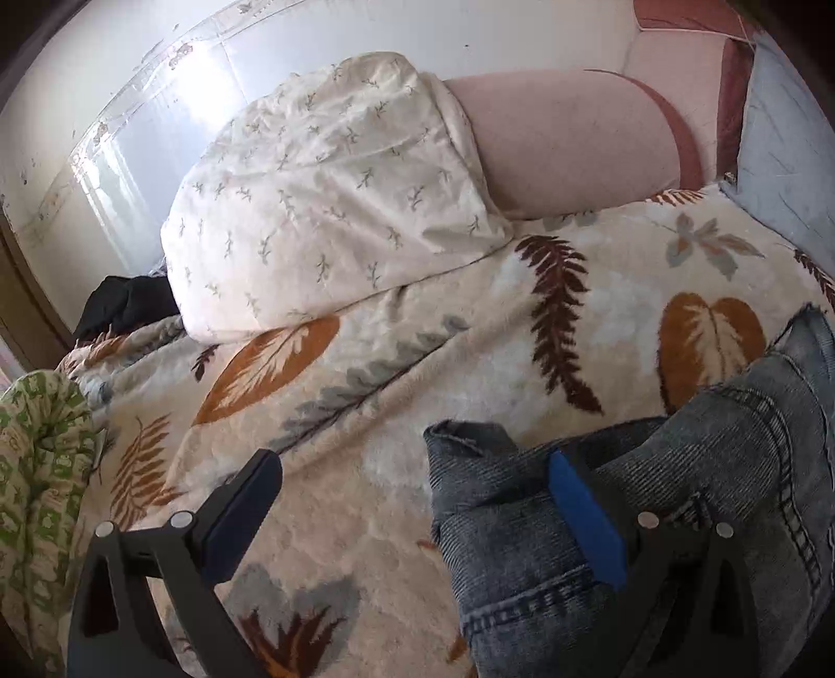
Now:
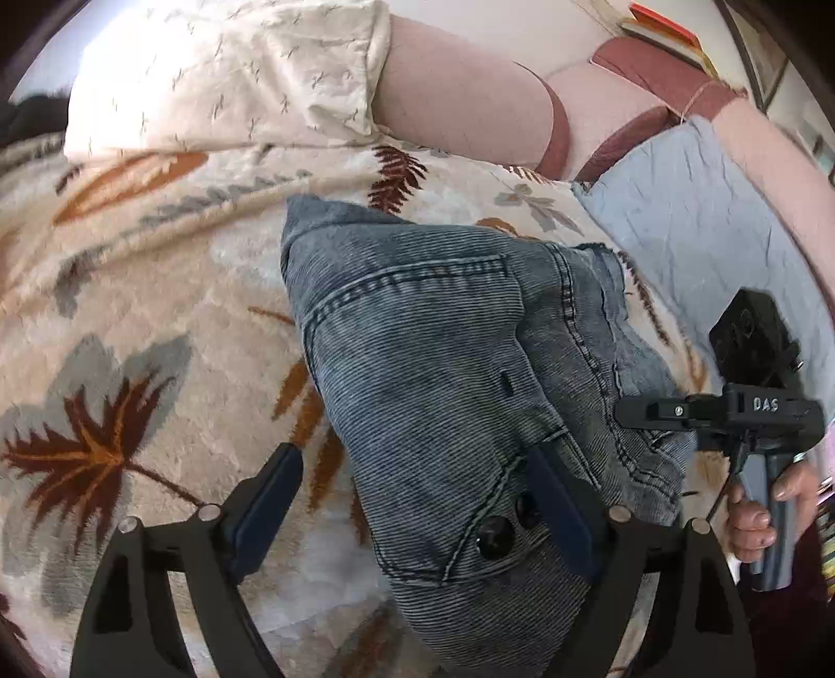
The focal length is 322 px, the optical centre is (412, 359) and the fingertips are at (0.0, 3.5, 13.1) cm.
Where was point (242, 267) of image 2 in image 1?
[403, 488]
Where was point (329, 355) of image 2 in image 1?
[484, 670]
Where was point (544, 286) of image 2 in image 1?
[756, 499]
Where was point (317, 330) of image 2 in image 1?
[474, 637]
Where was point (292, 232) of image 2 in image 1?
[439, 505]
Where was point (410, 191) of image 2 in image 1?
[578, 299]
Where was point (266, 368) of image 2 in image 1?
[441, 613]
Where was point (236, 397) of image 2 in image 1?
[410, 642]
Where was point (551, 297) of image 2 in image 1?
[766, 506]
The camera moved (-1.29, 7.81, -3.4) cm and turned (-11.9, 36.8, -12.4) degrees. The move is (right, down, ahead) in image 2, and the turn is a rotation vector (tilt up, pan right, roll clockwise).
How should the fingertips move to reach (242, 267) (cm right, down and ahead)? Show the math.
In image 1: (403, 488)
Lens distortion: too large to triangulate
Estimated depth ≈ 16.7 cm
Right of the camera ≈ -10.1 cm
Down from the camera ≈ -5.5 cm
Offset = (right, down, depth) − fingertips = (-10.1, -5.5, 16.7) − (0.0, 3.5, 13.1) = (-10.1, -9.0, 3.6) cm
Between the fingers? no
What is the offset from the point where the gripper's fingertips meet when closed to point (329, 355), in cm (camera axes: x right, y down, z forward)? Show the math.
In image 1: (484, 670)
Lens distortion: too large to triangulate
Estimated depth ≈ 11.2 cm
Right of the camera = (x − centre x) × depth ÷ focal length = (329 − 412) × 11.2 ÷ 322 = -2.9 cm
Down from the camera = (y − centre y) × depth ÷ focal length = (355 − 359) × 11.2 ÷ 322 = -0.1 cm
Offset = (right, down, depth) − fingertips = (-2.9, -0.1, 11.2) − (0.0, 3.5, 13.1) = (-2.9, -3.6, -1.9) cm
Between the fingers? no
